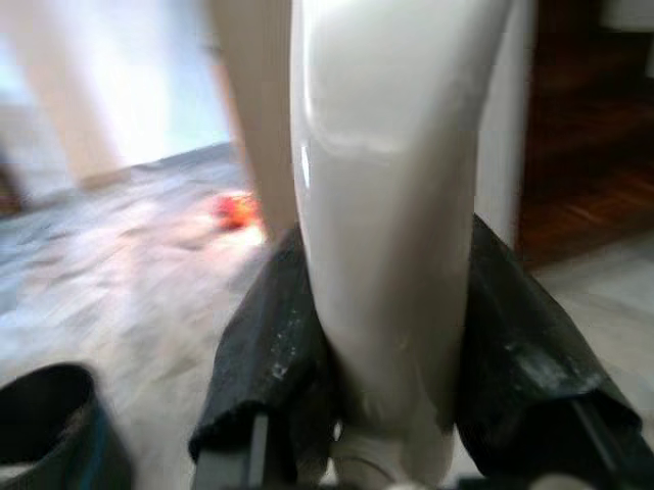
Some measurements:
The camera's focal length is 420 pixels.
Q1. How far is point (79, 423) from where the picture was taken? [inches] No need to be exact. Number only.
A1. 31

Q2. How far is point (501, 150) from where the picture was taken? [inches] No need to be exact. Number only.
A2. 34

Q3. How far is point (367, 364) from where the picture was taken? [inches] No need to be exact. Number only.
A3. 2

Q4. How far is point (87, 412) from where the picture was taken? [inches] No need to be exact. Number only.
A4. 31

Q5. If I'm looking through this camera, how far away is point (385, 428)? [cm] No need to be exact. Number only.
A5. 6

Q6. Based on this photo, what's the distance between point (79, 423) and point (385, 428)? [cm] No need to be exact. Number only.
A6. 94

